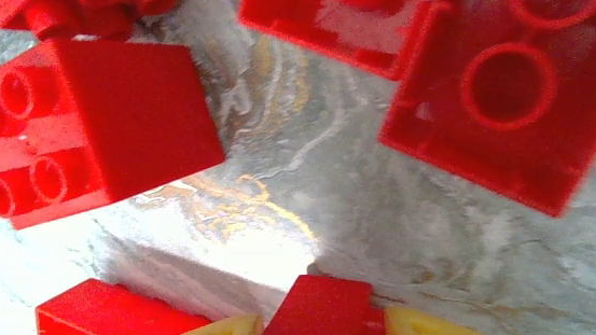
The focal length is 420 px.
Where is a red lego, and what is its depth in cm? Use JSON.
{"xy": [83, 125], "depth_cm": 7.6}
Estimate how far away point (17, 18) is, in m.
0.09
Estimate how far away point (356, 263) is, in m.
0.10
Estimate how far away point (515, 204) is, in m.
0.09
